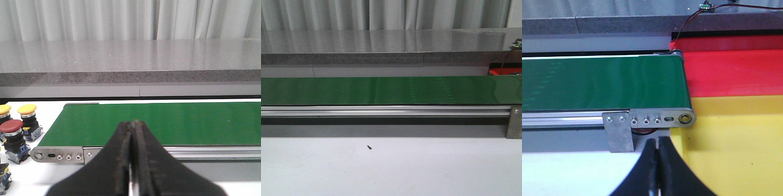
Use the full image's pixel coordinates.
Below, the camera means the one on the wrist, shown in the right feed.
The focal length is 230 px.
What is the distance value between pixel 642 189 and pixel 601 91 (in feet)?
0.846

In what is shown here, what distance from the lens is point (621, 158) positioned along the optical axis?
31.1 cm

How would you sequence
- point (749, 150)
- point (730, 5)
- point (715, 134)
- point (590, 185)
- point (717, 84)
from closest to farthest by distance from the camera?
point (590, 185) → point (749, 150) → point (715, 134) → point (717, 84) → point (730, 5)

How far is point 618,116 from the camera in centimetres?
28.5

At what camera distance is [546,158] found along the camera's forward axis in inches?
12.47

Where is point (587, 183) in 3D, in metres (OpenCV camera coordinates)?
(-0.078, 0.102, 0.282)

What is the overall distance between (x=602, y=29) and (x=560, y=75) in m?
0.223

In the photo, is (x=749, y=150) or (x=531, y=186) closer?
(x=531, y=186)

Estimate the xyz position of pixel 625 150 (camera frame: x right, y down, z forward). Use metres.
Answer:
(-0.037, 0.072, 0.318)

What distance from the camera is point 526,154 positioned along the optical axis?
32.5cm

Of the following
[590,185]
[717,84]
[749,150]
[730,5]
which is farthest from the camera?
[730,5]

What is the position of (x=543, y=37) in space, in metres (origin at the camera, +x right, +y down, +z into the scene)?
(-0.265, -0.146, 0.567)

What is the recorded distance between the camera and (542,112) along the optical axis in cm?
28.7

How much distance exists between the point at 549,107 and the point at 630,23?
1.014 ft

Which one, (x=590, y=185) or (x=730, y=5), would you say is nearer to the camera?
(x=590, y=185)

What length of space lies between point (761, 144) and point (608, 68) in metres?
0.252

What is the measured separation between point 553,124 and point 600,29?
31.4 cm

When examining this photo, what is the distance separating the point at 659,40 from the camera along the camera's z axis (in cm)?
56.2

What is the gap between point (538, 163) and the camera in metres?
0.311

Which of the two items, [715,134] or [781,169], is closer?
[781,169]

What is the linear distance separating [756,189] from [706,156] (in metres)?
0.067

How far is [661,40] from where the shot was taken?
562mm

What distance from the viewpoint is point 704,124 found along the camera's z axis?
13.95 inches
